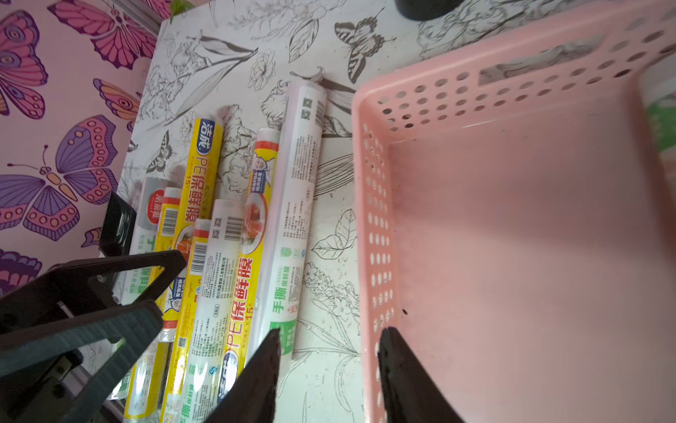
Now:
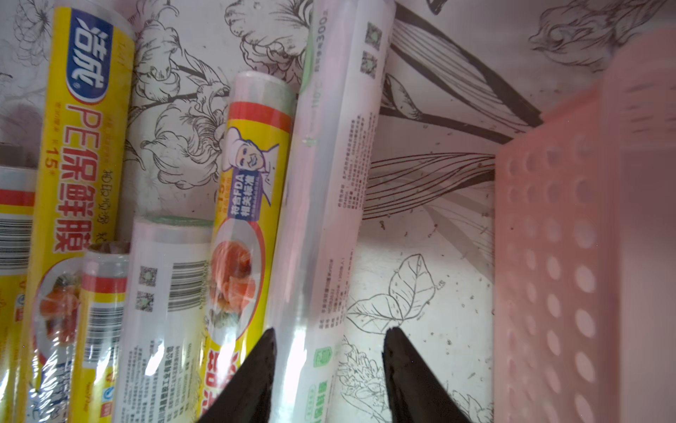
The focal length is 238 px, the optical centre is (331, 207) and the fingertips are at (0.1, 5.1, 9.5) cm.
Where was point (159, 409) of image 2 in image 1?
[217, 289]
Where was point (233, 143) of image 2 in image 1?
[254, 159]
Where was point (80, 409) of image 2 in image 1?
[186, 295]
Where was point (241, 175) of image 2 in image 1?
[256, 172]
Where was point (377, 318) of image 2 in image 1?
[329, 250]
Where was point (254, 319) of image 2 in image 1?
[261, 242]
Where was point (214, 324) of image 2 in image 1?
[242, 244]
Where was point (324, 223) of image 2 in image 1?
[285, 186]
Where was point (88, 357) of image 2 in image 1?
[192, 269]
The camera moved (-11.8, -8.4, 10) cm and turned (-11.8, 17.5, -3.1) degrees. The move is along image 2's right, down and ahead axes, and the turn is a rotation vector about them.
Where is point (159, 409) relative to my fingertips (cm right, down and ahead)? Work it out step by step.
Same point in image 1: (217, 289)
Lens distortion: small
Corrected for the turn = (217, 289) rotated by (11.8, -17.5, 3.1) degrees = (114, 240)
Disparity in y = 240 - 409 = -169 px
Pixels from centre = 240 - 207 = 33 px
Depth = (focal length · move down - pixels from centre · move ahead) / disparity = (238 · (-8.4) - 33 · 10) / (-169) = (-1999.2 - 330) / (-169) = -2329.2 / (-169) = 13.8 cm
Right of the camera ≈ -10.0 cm
Down from the camera ≈ 11.0 cm
From the fingertips = (right, down, depth) - fingertips = (-10.0, 11.0, 13.8) - (0.1, 5.1, 9.5) = (-10.1, 5.9, 4.3) cm
Between the fingers? no
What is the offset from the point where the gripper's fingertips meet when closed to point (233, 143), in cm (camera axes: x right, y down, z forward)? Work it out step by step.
Same point in image 1: (254, 159)
Lens distortion: small
Corrected for the turn = (254, 159) rotated by (11.8, -17.5, 3.1) degrees = (156, 83)
Disparity in x = 156 - 233 = -77 px
Pixels from centre = 156 - 331 = -175 px
Depth = (focal length · move right - pixels from centre · move ahead) / disparity = (238 · (-11.8) - (-175) · 10) / (-77) = (-2808.4 - (-1750)) / (-77) = -1058.4 / (-77) = 13.7 cm
Right of the camera ≈ -5.7 cm
Down from the camera ≈ -3.5 cm
From the fingertips = (right, down, depth) - fingertips = (-5.7, -3.5, 13.7) - (0.1, 5.1, 9.5) = (-5.8, -8.6, 4.2) cm
Between the fingers? no
